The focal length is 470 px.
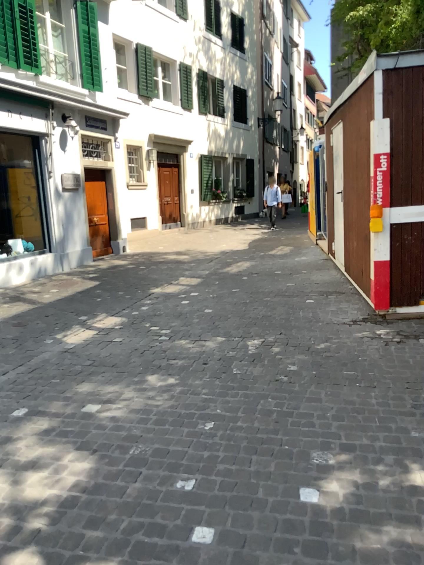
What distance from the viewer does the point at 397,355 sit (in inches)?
144

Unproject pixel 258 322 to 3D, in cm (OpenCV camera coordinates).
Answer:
(47, 43, 484)

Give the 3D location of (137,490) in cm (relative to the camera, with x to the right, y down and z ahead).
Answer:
(-36, 100, 224)

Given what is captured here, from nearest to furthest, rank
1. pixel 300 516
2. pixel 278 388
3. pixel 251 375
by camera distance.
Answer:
pixel 300 516 → pixel 278 388 → pixel 251 375

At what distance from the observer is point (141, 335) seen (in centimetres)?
464

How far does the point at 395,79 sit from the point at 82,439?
396cm

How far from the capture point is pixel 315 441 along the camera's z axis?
8.34 feet

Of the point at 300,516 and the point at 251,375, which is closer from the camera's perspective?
the point at 300,516

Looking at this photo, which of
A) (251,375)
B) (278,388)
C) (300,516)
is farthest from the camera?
(251,375)

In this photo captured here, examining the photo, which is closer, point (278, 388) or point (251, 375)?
point (278, 388)

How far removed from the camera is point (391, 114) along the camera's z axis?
4.29 meters

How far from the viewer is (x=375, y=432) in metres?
2.58

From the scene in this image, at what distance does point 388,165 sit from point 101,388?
3.21 m

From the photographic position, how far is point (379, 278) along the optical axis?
4.62m

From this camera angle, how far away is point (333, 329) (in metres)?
4.45

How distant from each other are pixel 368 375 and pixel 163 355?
1696mm

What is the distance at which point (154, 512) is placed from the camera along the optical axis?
2076 millimetres

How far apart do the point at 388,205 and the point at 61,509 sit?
3.73 meters

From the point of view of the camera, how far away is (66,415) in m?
3.06

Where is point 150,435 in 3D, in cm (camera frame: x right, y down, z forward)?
(-36, 89, 273)

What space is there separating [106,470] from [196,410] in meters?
0.75

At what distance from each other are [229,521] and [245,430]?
749 mm
